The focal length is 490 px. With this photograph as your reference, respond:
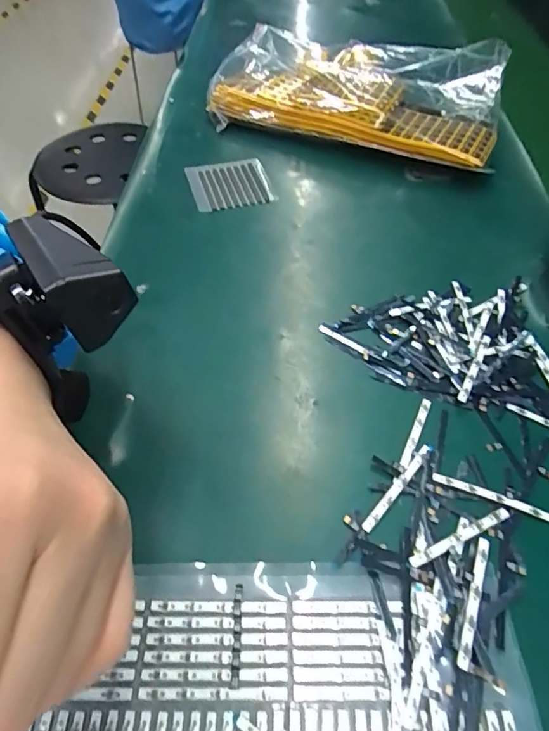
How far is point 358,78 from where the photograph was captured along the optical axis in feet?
1.533

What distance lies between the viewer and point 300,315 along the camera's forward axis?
338mm

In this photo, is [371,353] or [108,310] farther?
[371,353]

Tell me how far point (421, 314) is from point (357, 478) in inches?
4.99

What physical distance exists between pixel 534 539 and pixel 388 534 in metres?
0.072

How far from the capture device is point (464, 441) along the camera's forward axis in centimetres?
27.4

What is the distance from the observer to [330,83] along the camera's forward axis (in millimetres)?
470

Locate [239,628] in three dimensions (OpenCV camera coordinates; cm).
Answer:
(-1.5, 11.4, 21.4)

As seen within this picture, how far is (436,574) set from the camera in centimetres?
22.6

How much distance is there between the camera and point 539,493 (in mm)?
256

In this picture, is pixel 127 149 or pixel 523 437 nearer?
pixel 523 437

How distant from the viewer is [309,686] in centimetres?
20.2

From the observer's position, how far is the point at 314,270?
1.215ft

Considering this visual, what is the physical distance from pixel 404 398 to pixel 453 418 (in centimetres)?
3.0

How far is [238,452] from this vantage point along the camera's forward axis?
273 millimetres

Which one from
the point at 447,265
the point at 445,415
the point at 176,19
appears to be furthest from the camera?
the point at 176,19

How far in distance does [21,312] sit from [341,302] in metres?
0.213

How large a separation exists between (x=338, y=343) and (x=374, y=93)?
28.2cm

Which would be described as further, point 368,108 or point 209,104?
point 209,104

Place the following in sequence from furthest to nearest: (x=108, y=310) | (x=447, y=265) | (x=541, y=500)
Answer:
(x=447, y=265)
(x=541, y=500)
(x=108, y=310)

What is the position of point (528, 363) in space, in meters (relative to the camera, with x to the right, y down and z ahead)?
(0.157, -0.001, 0.306)

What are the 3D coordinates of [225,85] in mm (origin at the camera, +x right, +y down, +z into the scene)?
(-50, -287, 505)

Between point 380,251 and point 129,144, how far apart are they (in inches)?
36.00
